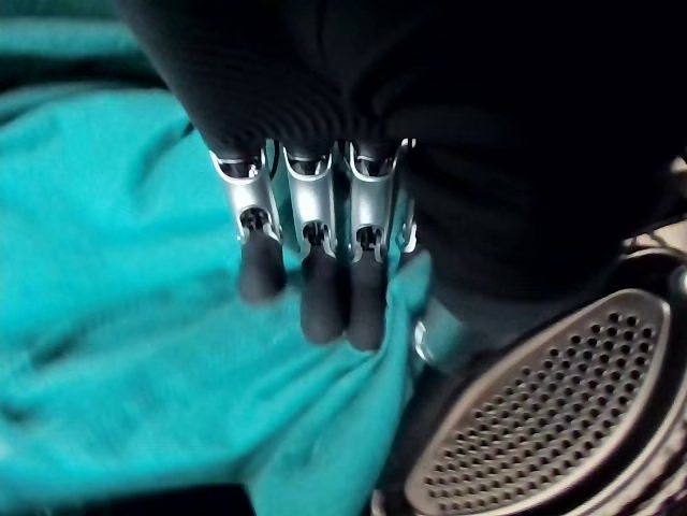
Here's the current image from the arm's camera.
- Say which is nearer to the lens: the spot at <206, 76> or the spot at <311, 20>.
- The spot at <311, 20>
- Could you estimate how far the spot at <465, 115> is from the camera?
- 7.1 cm
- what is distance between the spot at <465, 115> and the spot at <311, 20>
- 3.5 cm
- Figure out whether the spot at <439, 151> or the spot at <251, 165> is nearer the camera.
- The spot at <439, 151>
